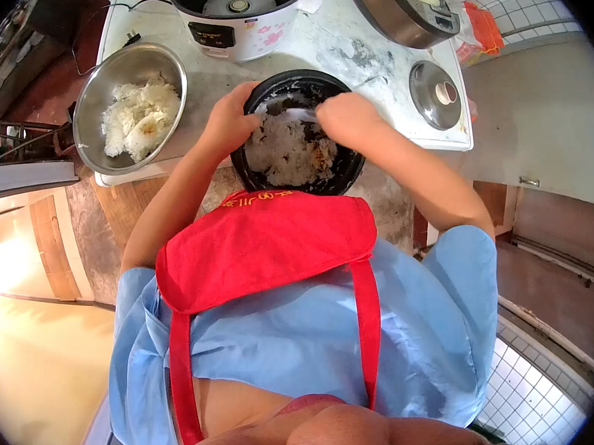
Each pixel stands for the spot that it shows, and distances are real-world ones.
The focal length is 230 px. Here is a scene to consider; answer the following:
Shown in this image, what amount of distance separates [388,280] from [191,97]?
1.596 feet

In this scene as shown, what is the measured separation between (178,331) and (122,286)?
14.2cm

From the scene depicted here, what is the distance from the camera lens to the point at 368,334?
0.148 meters

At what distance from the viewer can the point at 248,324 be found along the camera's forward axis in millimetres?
168

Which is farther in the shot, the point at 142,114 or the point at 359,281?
the point at 142,114

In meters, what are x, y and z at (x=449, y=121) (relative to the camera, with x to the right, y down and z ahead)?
(0.437, -0.286, 0.505)

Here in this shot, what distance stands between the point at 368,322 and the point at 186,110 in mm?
486

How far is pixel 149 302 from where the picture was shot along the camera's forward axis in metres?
0.181

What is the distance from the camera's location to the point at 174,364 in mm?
136

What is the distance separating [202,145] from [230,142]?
1.50 inches

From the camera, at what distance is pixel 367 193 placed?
1.395 meters

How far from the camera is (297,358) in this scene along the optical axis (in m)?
0.137

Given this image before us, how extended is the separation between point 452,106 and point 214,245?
683 mm

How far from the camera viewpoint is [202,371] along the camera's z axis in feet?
0.459

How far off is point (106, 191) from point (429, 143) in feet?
5.378

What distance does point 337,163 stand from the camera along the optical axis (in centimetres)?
44.9

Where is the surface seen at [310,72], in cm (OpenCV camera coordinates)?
(2.3, -23.1, 30.0)

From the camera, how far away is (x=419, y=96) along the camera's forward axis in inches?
18.52

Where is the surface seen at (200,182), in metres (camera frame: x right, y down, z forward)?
(-0.131, -0.055, 0.293)
